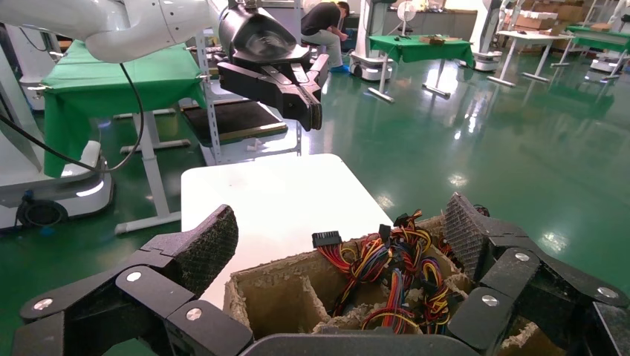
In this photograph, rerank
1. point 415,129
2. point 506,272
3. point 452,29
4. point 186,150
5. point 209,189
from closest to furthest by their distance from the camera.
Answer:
point 506,272 < point 209,189 < point 186,150 < point 415,129 < point 452,29

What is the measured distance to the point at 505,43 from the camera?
5.065 metres

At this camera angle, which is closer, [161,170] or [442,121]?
[161,170]

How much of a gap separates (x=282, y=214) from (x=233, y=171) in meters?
0.303

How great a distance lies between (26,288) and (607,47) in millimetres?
7066

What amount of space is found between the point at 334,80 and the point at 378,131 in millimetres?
1613

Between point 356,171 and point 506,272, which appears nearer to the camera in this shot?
point 506,272

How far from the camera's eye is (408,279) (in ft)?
1.546

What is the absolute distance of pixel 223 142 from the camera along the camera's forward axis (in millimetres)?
1824

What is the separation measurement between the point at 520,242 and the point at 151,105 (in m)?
1.536

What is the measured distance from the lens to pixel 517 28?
5207mm

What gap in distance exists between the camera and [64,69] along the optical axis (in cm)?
138.7

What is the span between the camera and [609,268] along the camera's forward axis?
1.682 m

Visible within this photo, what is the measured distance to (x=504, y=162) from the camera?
101.73 inches

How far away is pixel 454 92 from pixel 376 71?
3.291ft

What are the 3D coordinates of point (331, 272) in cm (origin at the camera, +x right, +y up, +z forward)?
(2.1, -13.3, 47.5)

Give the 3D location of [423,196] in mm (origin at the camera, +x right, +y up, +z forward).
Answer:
(718, -100, 2185)

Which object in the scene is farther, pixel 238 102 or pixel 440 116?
pixel 440 116

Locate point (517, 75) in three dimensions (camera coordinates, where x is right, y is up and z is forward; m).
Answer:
(2.936, 1.572, 4.713)

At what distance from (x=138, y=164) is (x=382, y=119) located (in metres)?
2.215

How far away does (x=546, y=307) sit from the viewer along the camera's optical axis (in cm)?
9.2

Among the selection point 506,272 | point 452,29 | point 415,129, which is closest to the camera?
point 506,272

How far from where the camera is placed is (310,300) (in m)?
0.421
